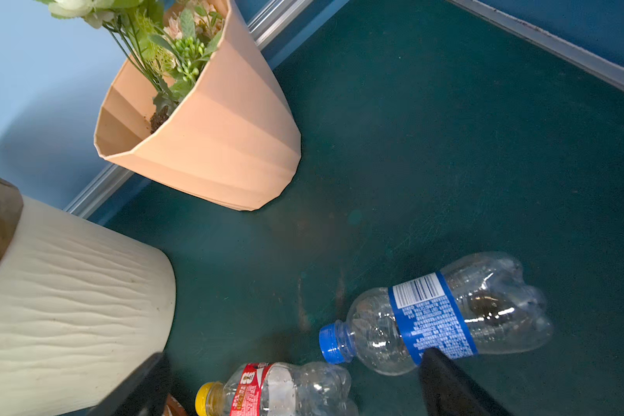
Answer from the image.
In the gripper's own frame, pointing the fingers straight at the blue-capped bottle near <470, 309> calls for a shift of 4.8 inches right and 1.6 inches down.
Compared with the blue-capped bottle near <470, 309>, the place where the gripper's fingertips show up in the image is lower.
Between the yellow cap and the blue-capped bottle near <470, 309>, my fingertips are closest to the blue-capped bottle.
